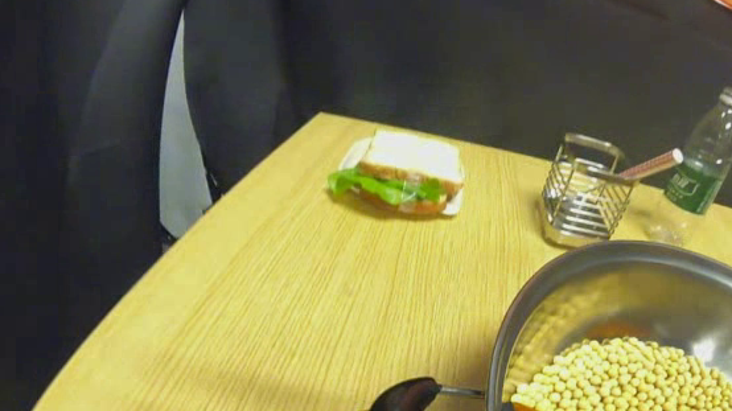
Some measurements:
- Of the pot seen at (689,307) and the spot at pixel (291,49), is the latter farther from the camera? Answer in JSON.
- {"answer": true}
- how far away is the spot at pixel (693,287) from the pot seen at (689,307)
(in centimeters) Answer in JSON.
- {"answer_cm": 1.7}
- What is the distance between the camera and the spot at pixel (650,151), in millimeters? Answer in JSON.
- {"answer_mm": 620}
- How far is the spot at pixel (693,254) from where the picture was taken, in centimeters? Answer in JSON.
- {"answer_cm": 22.1}
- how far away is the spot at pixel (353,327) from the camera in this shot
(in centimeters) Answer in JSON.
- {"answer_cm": 28.8}
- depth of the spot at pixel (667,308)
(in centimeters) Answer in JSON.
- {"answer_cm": 22.5}
